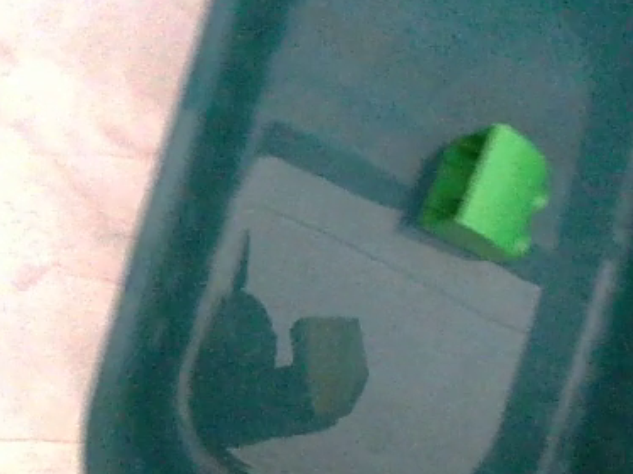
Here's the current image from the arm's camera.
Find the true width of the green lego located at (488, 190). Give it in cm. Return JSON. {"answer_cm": 3.4}
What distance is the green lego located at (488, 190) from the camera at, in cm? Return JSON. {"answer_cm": 19.0}
